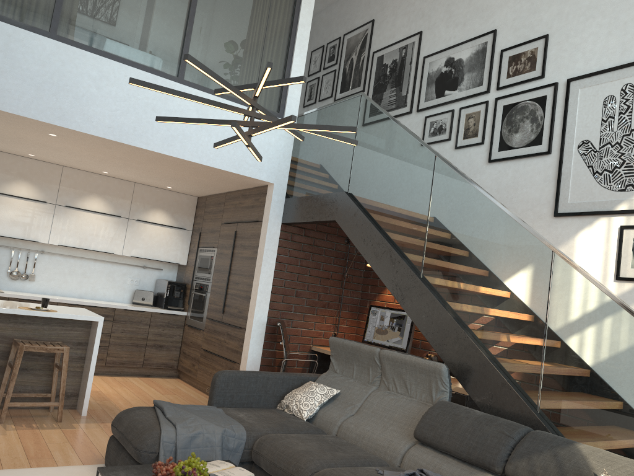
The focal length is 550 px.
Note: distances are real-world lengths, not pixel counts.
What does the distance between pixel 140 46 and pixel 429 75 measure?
10.1 ft

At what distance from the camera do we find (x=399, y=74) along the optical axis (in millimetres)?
6542

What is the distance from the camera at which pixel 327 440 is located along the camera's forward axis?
11.4 feet

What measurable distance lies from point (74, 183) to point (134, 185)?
0.71 meters

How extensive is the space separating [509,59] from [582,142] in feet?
4.09

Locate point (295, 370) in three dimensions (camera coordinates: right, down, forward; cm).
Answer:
(-24, 143, 593)

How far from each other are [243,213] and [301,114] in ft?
4.25

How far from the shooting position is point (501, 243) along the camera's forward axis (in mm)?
3548

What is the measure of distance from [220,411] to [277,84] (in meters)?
2.24

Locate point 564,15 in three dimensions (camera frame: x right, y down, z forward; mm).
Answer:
(2173, -1956, 4824)

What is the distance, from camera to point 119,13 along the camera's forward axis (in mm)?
4953

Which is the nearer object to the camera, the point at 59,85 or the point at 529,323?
the point at 529,323

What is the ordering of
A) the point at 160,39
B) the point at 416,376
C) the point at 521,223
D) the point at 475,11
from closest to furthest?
1. the point at 521,223
2. the point at 416,376
3. the point at 160,39
4. the point at 475,11

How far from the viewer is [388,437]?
3483mm

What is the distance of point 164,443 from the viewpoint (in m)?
3.11

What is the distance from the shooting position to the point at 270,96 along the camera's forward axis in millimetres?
5824

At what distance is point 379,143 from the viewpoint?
4.78 metres

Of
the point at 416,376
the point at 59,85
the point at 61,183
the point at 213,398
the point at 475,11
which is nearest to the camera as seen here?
the point at 416,376

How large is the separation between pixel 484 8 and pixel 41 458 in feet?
18.2

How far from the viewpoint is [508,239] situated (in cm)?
352

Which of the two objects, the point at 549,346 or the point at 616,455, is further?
the point at 549,346

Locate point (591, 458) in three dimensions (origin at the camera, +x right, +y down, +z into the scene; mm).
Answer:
(1289, 1033, 2577)

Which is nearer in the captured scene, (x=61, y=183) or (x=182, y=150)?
(x=182, y=150)
